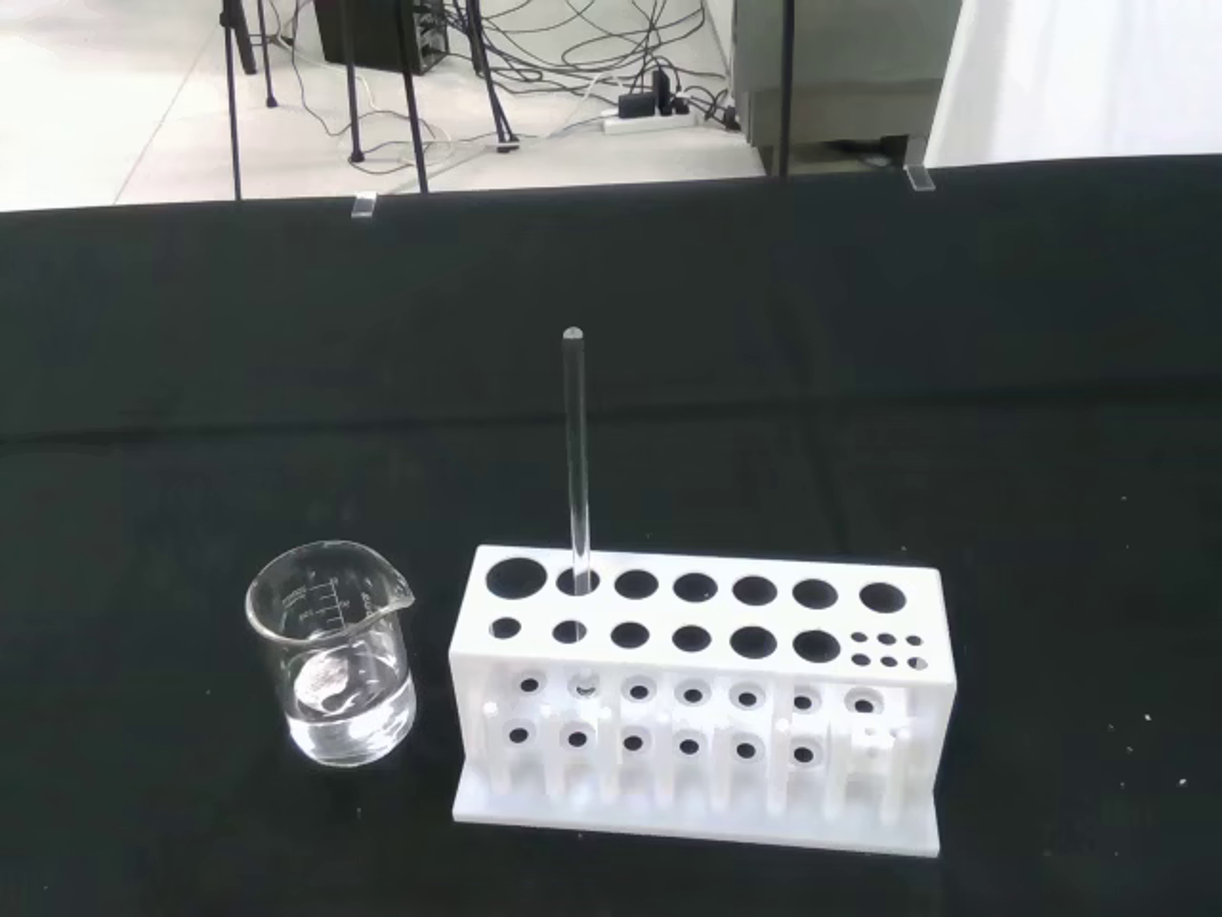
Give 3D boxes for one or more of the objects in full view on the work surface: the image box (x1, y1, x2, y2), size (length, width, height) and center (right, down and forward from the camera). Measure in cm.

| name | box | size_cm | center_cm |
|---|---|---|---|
| glass beaker | [246, 541, 416, 768] | [7.0, 6.9, 10.0] | [-13.4, 9.8, 58.4] |

